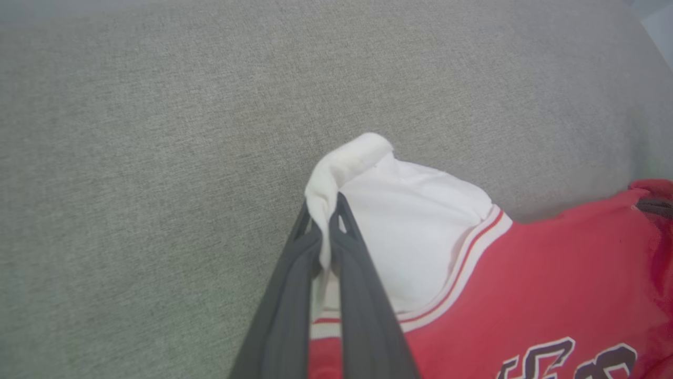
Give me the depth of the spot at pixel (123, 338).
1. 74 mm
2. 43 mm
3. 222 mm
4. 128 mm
4. 128 mm
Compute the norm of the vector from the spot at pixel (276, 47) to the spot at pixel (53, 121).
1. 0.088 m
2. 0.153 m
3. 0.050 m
2. 0.153 m
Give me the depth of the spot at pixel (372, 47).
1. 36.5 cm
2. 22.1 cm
2. 22.1 cm
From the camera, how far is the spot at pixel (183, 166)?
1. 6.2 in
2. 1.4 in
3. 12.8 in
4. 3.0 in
1. 6.2 in
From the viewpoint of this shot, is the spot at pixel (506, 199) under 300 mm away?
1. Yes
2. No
1. Yes
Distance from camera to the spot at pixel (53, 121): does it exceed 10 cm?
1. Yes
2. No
1. Yes
